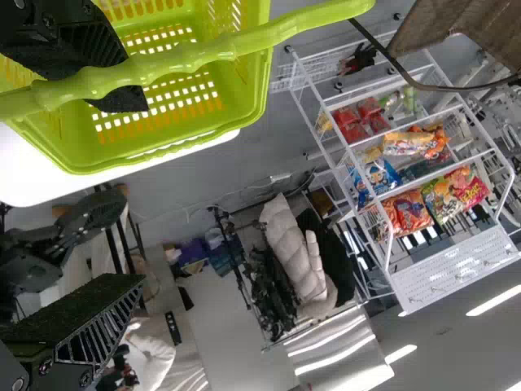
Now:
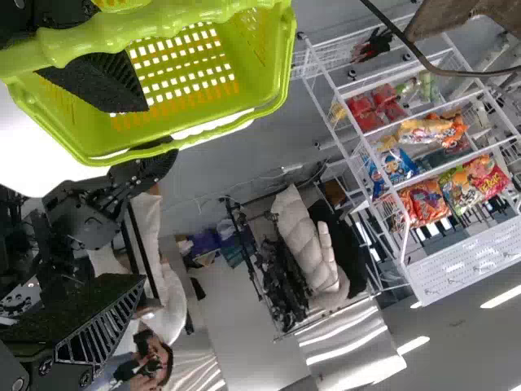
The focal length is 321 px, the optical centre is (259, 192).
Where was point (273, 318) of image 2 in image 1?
[262, 328]
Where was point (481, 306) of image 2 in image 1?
[467, 314]
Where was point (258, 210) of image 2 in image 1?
[246, 219]
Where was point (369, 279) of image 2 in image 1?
[357, 288]
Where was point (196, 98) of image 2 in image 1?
[180, 113]
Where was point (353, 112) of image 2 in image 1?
[339, 124]
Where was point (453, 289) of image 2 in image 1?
[436, 297]
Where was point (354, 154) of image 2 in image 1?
[340, 164]
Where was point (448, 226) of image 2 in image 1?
[435, 235]
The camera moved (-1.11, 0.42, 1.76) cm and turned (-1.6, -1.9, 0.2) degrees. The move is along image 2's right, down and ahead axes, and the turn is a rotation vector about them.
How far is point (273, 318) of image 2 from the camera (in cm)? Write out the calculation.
Same point in image 1: (262, 328)
Lens distortion: small
With the camera's turn undone = (262, 328) rotated by (1.6, 1.9, -0.2) degrees = (273, 318)
Disparity in x = 273 − 273 = 0 px, too small to triangulate
Depth ≈ 325.3 cm
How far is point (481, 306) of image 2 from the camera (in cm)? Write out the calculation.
Same point in image 1: (467, 314)
Lens distortion: small
With the camera's turn undone = (467, 314) rotated by (1.6, 1.9, -0.2) degrees = (481, 306)
Disparity in x = 481 − 481 = 0 px, too small to triangulate
Depth ≈ 536.9 cm
